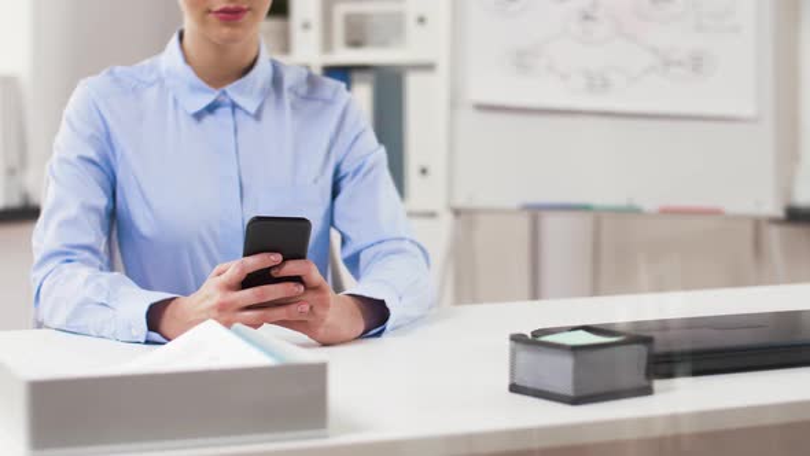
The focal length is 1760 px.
est. distance the light blue shirt at [210, 190] to the paper at [201, 353] (meters) = 0.76
the light blue shirt vs the paper at [201, 353] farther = light blue shirt
distance camera to the spot at pixel [238, 308] (meters) = 2.09
